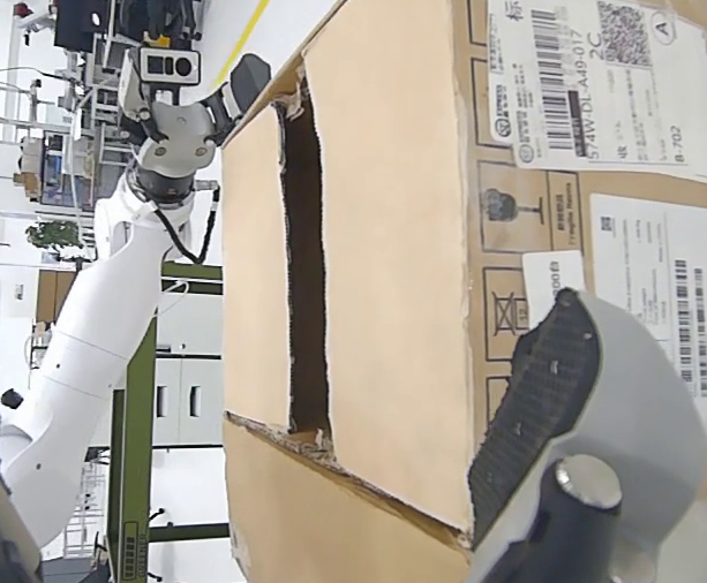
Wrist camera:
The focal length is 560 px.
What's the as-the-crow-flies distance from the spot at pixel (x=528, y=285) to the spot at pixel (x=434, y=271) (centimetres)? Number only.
3.3
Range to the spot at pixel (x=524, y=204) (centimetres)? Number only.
20.7
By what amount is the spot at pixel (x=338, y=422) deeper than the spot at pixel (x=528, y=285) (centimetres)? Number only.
6.3
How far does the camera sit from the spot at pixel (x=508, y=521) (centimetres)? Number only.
7.9
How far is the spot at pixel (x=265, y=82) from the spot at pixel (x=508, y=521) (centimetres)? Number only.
48.4
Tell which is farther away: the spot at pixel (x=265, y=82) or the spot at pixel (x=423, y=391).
spot at pixel (x=265, y=82)
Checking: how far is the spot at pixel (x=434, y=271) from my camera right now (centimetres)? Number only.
20.8
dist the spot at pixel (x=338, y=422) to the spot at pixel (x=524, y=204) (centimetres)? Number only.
13.1
